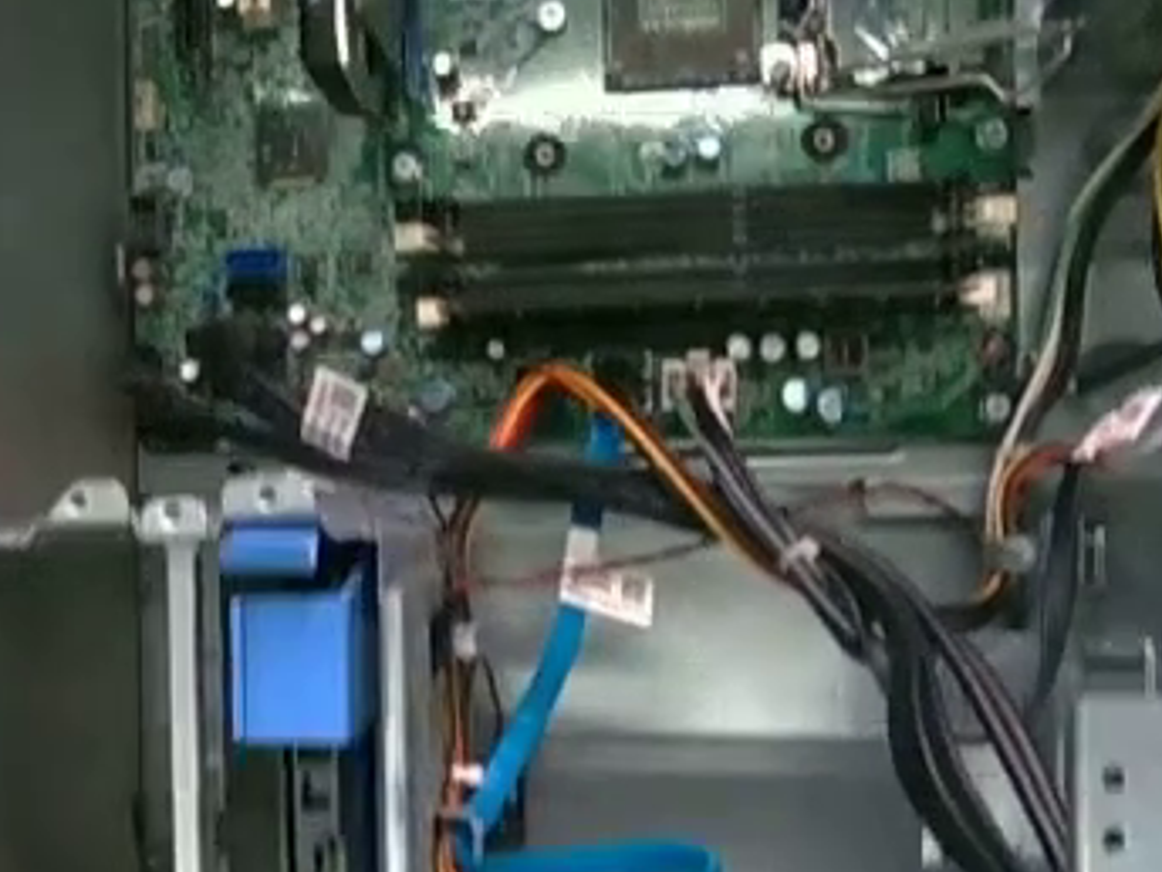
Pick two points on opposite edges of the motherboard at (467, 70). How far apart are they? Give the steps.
Actual size ≈ 24.3 cm
Endpoints: (132, 66), (1010, 77)
Apparent size = √((1010 − 132)² + (77 − 66)²) = 878 px
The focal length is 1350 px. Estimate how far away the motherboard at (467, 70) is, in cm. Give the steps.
Depth = focal length × actual size ÷ apparent size = 1350 × 24.3 ÷ 878 = 37.4 cm
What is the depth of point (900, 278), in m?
0.346
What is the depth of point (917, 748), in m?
0.269
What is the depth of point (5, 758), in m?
0.303
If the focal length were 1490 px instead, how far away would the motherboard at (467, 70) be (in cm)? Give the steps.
Depth = focal length × actual size ÷ apparent size = 1490 × 24.3 ÷ 878 = 41.2 cm
